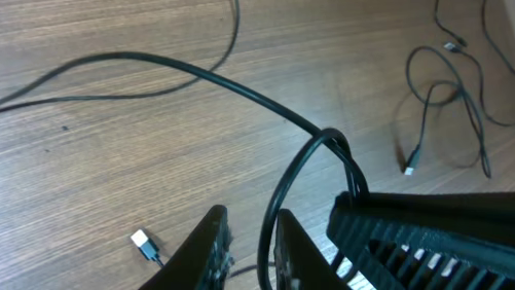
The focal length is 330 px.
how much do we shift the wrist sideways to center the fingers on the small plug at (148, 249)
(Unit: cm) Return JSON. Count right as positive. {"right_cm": -10.9}
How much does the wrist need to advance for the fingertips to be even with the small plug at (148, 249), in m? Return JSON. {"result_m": 0.168}
